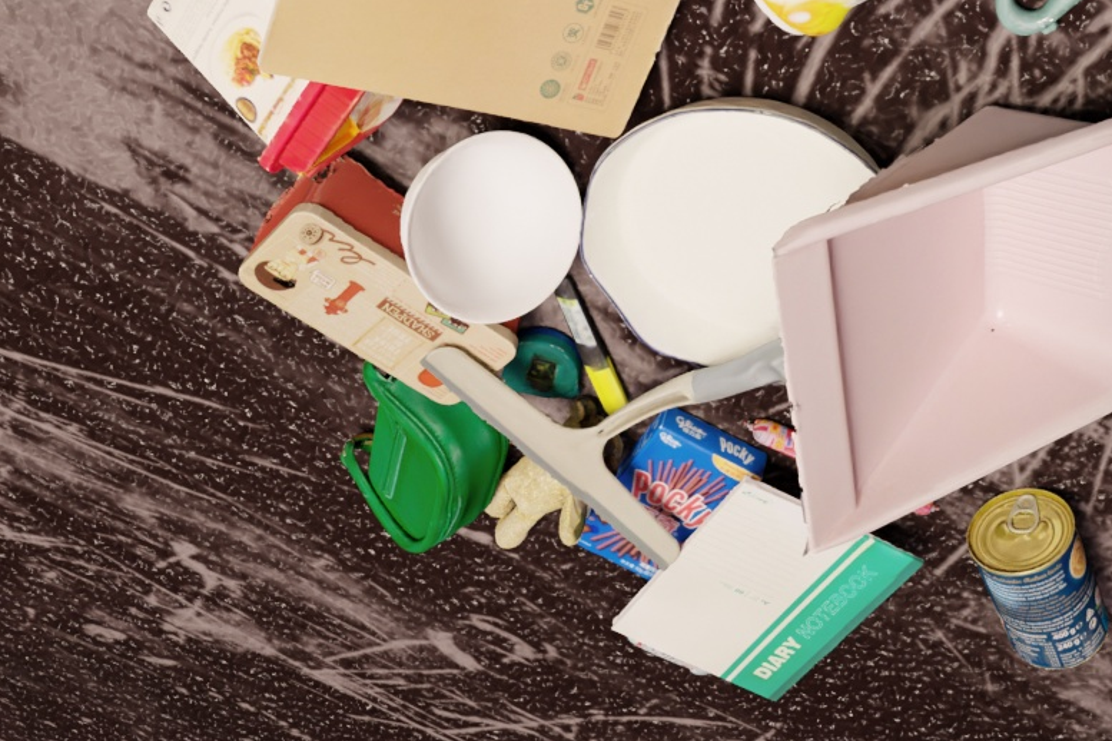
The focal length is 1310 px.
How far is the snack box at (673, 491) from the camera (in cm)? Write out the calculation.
Edges: (719, 428), (626, 569)
Physical span ≈ 12.5 cm
Span in pixels = sqrt((719 - 626)^2 + (569 - 428)^2) = 169 px
Depth = focal length * physical span / span in pixels = 1310 * 12.5 / 169 = 96.9 cm
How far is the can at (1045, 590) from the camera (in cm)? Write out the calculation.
Edges: (1009, 490), (1068, 668)
Physical span ≈ 13.2 cm
Span in pixels = sqrt((1068 - 1009)^2 + (668 - 490)^2) = 188 px
Depth = focal length * physical span / span in pixels = 1310 * 13.2 / 188 = 92.0 cm
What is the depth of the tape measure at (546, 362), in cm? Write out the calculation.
Edges: (501, 371), (581, 370)
Physical span ≈ 5.6 cm
Span in pixels = sqrt((581 - 501)^2 + (371 - 370)^2) = 80 px
Depth = focal length * physical span / span in pixels = 1310 * 5.6 / 80 = 91.7 cm
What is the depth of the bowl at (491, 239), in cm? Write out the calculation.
Edges: (491, 131), (491, 324)
Physical span ≈ 11.9 cm
Span in pixels = 324 - 131 = 193 px
Depth = focal length * physical span / span in pixels = 1310 * 11.9 / 193 = 80.8 cm
